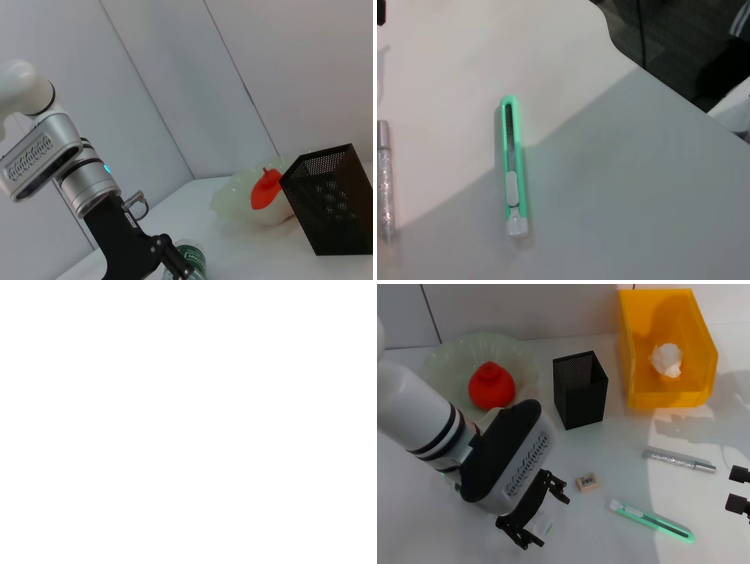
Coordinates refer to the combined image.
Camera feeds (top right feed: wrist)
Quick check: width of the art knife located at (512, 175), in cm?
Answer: 1.5
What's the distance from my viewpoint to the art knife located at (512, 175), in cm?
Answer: 27.3
